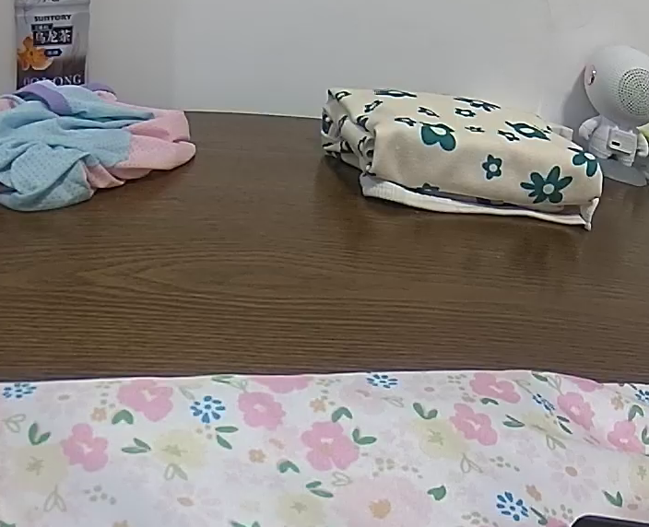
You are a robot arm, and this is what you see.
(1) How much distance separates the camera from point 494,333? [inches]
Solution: 11.4 inches
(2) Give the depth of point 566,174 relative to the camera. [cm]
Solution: 43.2 centimetres
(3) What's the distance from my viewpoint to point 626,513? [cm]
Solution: 18.6 centimetres
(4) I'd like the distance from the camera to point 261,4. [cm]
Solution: 59.7 centimetres
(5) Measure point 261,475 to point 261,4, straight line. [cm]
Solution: 51.8 centimetres
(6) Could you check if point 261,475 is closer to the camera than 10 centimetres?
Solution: no
